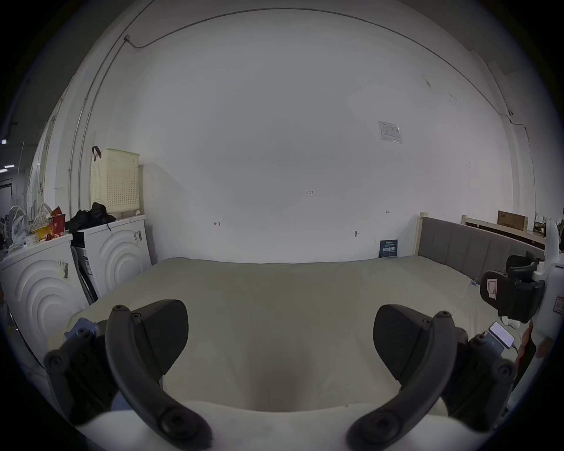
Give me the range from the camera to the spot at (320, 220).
About 1.106 meters
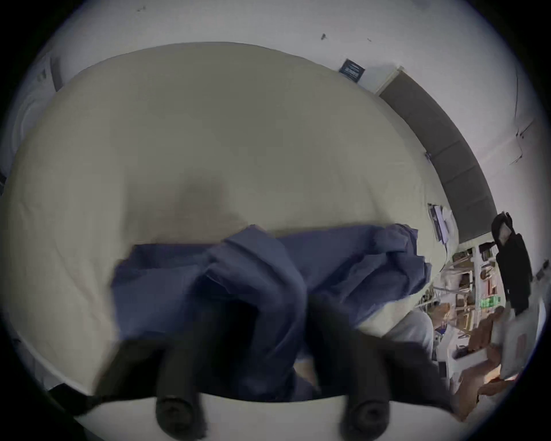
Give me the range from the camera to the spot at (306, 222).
About 0.198 meters
